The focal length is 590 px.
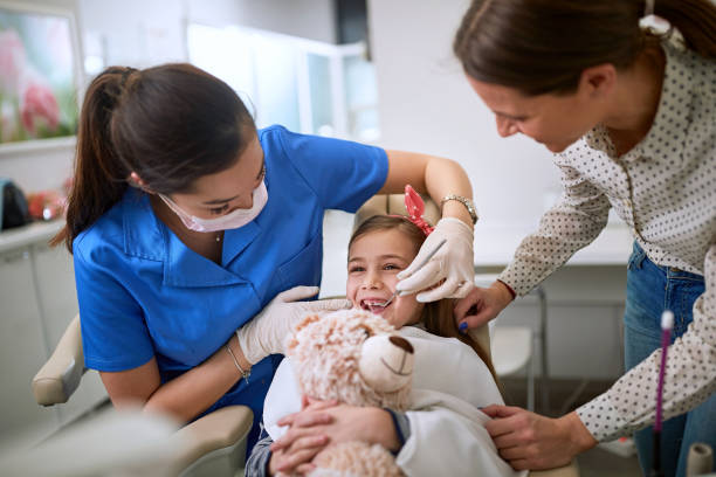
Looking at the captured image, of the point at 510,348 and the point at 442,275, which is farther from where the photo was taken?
the point at 510,348

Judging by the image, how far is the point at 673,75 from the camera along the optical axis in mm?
882

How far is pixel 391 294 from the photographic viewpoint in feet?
4.26

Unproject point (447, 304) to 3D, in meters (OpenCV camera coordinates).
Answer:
(0.20, 0.15, 1.32)

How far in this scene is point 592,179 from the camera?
1097mm

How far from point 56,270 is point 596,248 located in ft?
7.76

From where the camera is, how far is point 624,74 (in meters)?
0.87

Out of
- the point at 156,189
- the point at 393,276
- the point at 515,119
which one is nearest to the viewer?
the point at 515,119

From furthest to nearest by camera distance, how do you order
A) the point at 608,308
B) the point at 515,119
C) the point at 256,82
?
1. the point at 256,82
2. the point at 608,308
3. the point at 515,119

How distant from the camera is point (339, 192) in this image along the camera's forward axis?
1.42 meters

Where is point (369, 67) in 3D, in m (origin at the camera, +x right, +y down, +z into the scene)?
(0.14, -2.13, 7.34)

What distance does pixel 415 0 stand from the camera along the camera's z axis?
105 inches

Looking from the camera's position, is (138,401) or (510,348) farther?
(510,348)

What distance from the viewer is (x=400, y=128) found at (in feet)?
9.33

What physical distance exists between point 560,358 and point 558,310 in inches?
9.7

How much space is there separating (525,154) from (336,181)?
1.52m

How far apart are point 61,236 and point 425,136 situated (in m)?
1.87

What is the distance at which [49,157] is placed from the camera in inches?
136

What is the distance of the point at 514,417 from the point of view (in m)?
1.04

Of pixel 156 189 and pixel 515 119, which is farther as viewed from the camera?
pixel 156 189

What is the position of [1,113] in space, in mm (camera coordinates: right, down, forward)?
(-1850, -647, 3062)

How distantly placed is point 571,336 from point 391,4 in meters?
1.78

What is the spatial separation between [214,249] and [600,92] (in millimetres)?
843
